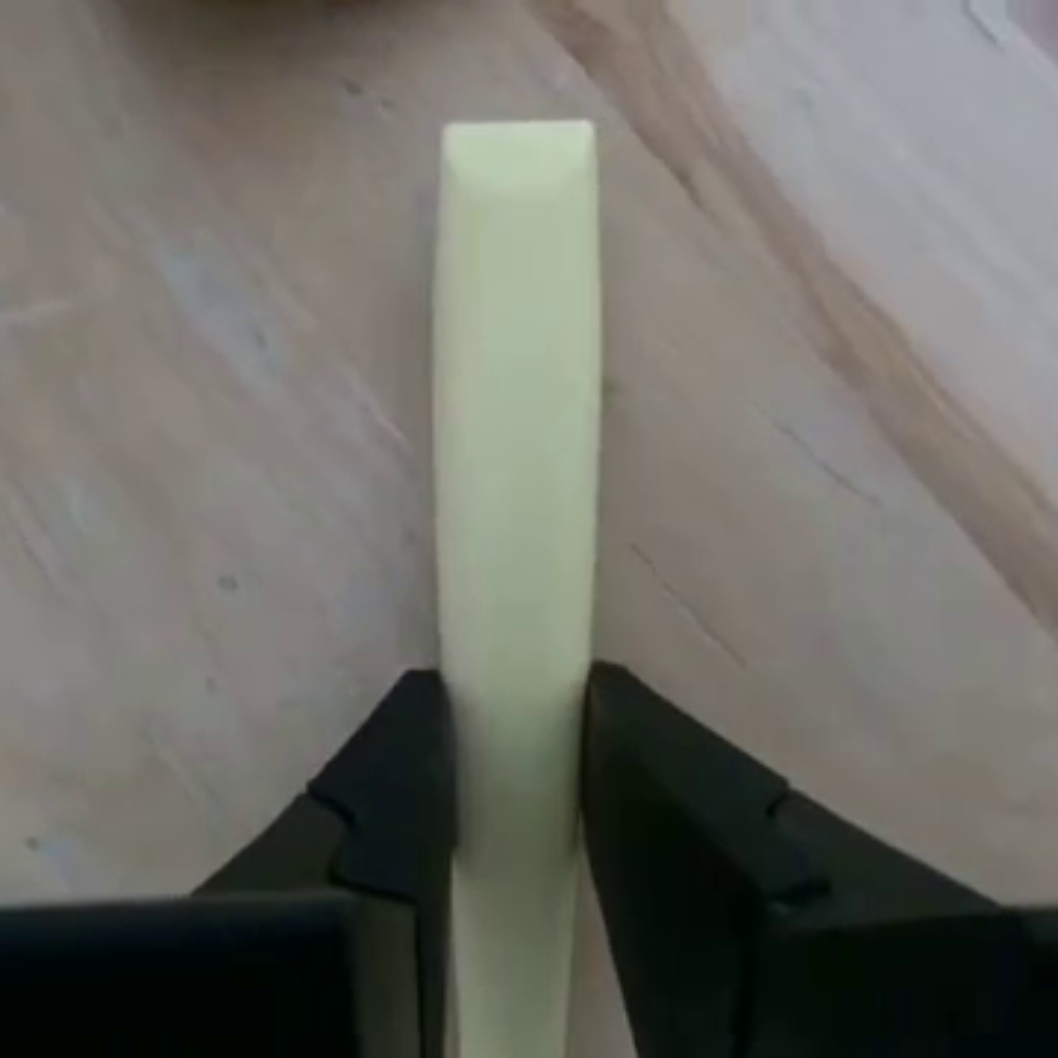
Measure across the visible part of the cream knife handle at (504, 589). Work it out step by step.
Physical span ~ 1.6 cm
Opposite edges: (439, 589), (595, 589)
Span in pixels = 595 - 439 = 156 px
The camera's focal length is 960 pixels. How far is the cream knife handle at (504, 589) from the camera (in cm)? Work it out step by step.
Distance = focal length * physical span / span in pixels = 960 * 1.6 / 156 = 9.8 cm
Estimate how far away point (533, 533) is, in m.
0.10
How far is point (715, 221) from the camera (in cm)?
10.7
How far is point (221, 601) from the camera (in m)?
0.10
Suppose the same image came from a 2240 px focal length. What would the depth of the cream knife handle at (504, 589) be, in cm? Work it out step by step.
Distance = focal length * physical span / span in pixels = 2240 * 1.6 / 156 = 23.0 cm
